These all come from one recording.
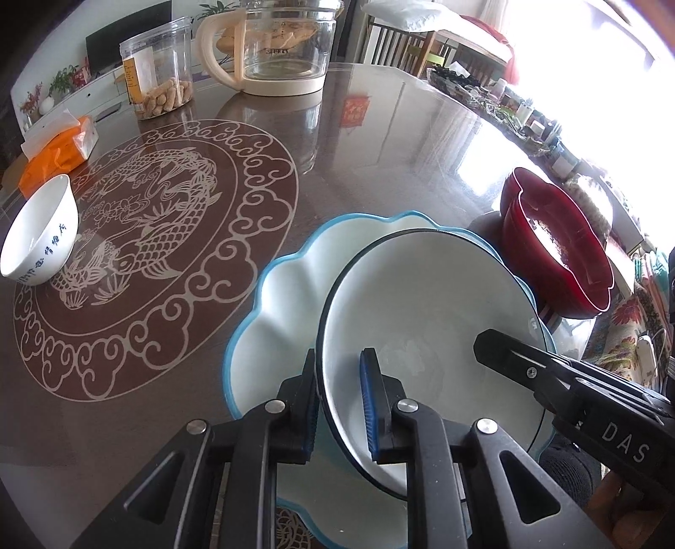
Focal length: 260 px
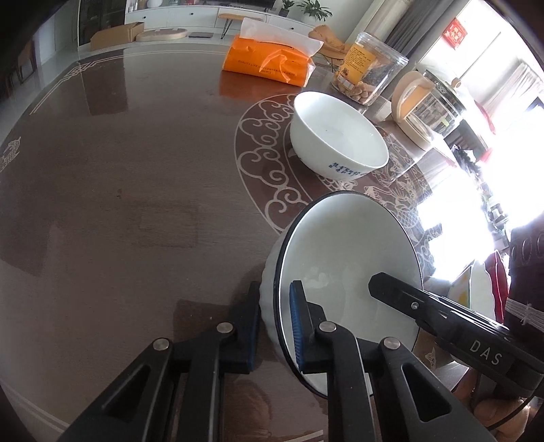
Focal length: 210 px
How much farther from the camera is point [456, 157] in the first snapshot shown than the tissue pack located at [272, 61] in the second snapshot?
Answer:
4.2 cm
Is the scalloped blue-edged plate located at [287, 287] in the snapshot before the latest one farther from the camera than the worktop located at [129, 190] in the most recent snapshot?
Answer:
no
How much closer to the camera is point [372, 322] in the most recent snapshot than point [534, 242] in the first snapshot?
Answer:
3.7 cm
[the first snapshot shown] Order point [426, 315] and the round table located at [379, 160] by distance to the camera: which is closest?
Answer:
point [426, 315]
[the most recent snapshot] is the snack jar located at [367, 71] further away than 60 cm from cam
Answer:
no
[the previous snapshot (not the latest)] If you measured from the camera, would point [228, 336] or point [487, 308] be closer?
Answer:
point [487, 308]
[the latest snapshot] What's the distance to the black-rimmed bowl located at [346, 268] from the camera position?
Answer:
13.1 cm
